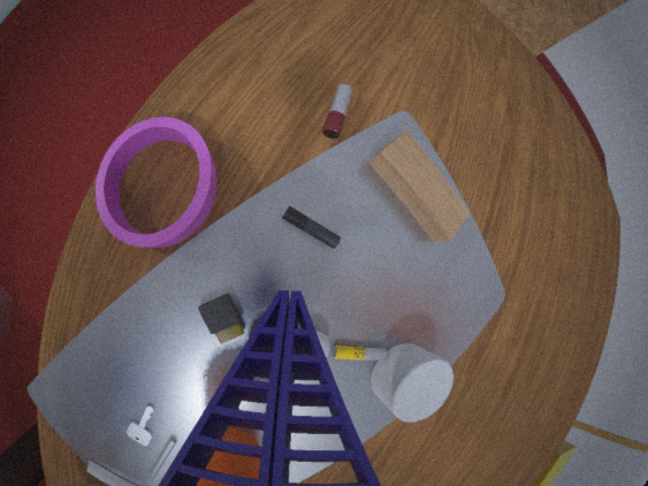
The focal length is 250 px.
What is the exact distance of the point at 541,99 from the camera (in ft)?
1.021

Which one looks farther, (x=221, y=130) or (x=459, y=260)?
(x=459, y=260)

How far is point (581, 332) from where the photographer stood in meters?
0.330

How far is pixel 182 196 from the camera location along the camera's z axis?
0.541 ft

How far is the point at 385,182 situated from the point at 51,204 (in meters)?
1.512

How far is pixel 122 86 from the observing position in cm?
83.7

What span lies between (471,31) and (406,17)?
150 millimetres

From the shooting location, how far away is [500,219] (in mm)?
244

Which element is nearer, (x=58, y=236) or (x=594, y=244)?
(x=594, y=244)

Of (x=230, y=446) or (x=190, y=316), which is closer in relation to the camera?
(x=230, y=446)

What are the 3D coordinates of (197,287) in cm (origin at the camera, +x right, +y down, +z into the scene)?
(-9.1, 3.2, 16.5)

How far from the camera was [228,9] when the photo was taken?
97.9 cm

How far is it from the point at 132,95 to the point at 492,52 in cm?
142.5

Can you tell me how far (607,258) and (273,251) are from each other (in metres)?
0.865

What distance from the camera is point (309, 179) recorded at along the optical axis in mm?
189

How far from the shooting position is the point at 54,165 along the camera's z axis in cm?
73.1

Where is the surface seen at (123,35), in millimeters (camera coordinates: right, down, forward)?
(-1208, -1236, 809)
